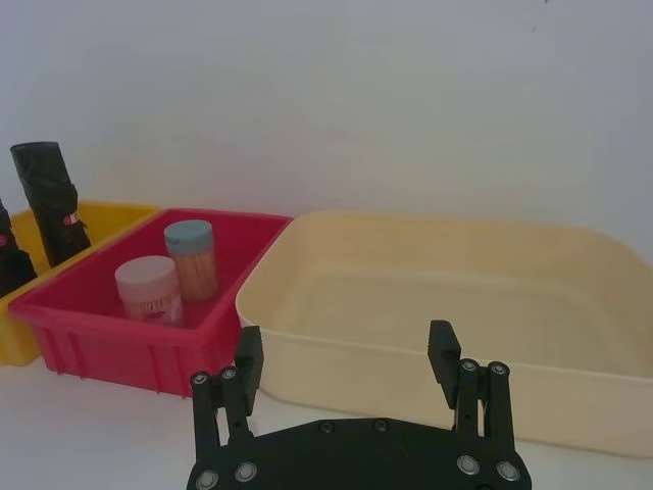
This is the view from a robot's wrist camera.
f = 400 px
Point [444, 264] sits 48.3 cm from the camera.
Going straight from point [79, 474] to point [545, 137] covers 53.7 cm.
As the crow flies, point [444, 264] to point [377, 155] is 15.9 cm.
